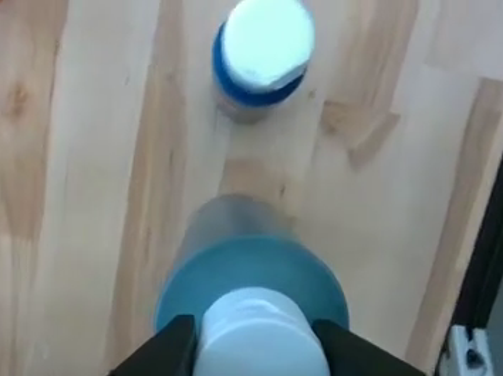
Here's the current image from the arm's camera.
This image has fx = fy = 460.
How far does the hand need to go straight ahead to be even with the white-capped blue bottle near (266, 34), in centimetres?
approximately 5.0cm
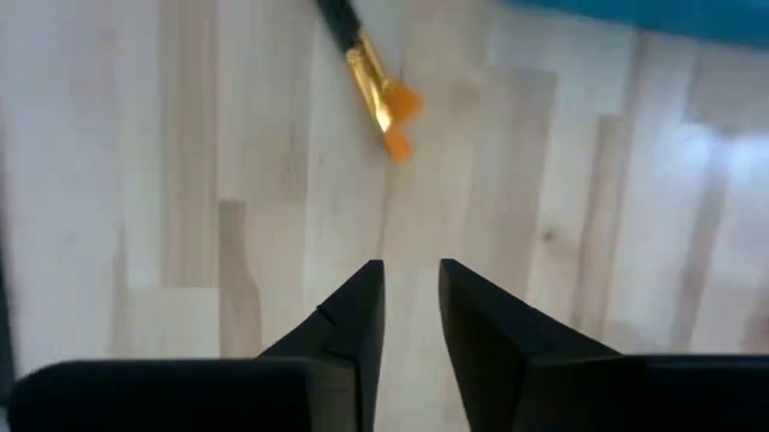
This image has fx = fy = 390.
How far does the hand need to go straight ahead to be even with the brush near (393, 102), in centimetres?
approximately 11.4cm
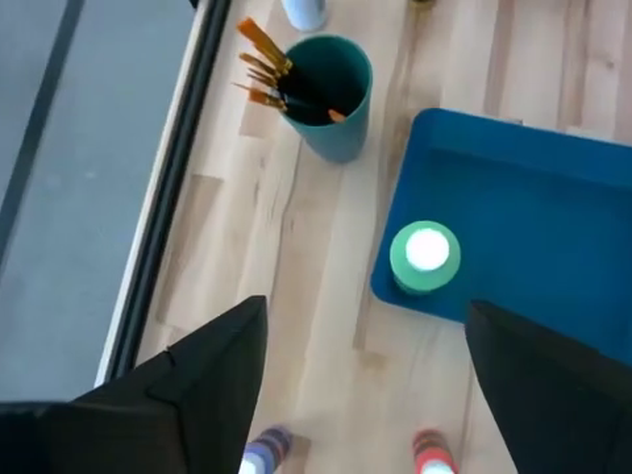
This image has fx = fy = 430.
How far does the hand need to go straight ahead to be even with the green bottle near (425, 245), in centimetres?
approximately 16.1cm
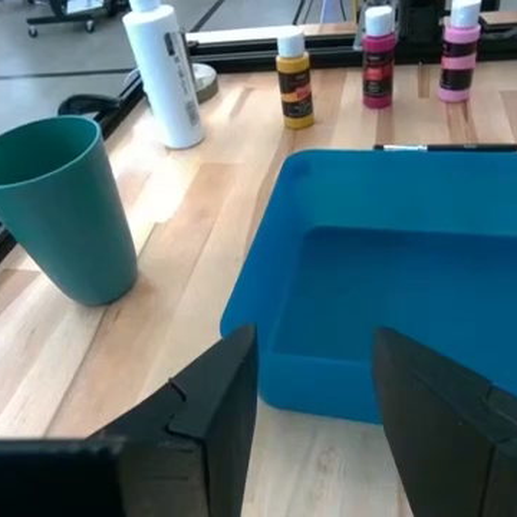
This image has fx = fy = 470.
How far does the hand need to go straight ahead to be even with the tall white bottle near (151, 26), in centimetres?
approximately 37.7cm
